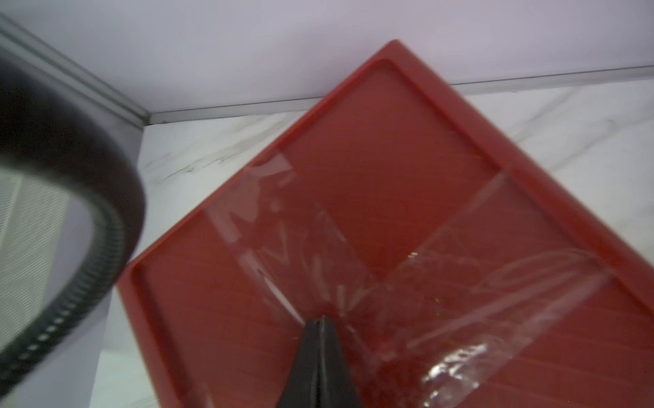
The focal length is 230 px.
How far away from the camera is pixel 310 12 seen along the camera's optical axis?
0.26 m

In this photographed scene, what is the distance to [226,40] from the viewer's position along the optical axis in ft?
0.99

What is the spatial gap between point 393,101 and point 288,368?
11.8 centimetres

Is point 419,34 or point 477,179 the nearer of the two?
point 477,179

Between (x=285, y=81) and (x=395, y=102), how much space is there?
300 mm

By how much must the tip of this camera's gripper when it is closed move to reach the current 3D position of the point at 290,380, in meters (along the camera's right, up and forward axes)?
(-0.009, 0.004, -0.031)

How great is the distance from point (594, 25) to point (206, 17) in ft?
1.48

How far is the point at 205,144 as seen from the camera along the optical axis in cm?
37.9

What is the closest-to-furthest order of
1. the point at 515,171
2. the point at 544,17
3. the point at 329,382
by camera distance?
the point at 329,382 → the point at 515,171 → the point at 544,17

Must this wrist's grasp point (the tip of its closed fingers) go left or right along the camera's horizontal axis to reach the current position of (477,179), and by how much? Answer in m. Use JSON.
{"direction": "right", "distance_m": 0.063}

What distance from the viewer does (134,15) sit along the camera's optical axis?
0.898 feet

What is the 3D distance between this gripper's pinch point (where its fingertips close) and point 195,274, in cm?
6.7

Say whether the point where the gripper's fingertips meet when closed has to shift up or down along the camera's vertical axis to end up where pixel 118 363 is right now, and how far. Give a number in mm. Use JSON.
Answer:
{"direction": "down", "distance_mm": 179}

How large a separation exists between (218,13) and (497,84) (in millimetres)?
358

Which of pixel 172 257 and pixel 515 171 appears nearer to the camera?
pixel 515 171

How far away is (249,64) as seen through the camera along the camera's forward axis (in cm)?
33.5

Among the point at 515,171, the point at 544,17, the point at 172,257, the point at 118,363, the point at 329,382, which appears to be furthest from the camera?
the point at 118,363

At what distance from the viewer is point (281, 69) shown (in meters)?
0.34

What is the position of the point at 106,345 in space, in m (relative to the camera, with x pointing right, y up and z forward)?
(-0.333, -0.209, 0.354)

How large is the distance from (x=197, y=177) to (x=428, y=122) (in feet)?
1.20

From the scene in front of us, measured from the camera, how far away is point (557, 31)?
26.9 cm

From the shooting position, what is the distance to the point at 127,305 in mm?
112

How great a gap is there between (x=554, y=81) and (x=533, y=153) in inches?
3.67

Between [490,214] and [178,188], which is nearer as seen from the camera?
[490,214]

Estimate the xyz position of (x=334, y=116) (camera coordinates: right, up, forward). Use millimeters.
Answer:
(6, 40, 115)

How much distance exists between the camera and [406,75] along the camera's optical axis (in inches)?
4.15

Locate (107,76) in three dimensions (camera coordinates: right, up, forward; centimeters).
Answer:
(-35.1, 19.1, 37.5)
